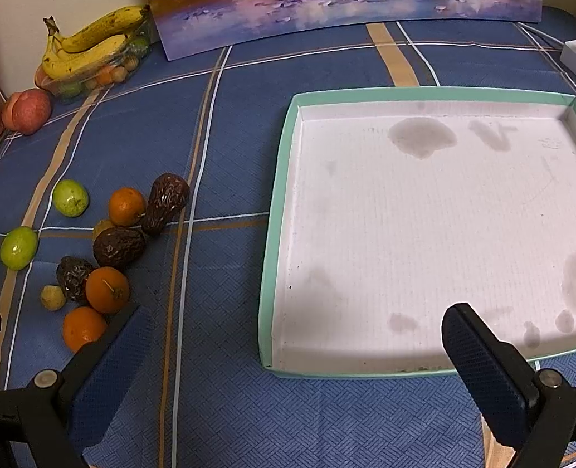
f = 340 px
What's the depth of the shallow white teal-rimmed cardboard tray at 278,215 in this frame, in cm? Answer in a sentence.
Along the camera's viewing axis, the shallow white teal-rimmed cardboard tray at 278,215 is 23.4 cm out.
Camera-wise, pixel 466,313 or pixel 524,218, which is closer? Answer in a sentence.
Between pixel 466,313 and pixel 524,218, the one that comes first in depth is pixel 466,313.
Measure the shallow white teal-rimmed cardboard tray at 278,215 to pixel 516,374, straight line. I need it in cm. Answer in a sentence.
The shallow white teal-rimmed cardboard tray at 278,215 and pixel 516,374 sit about 18.7 cm from each other.
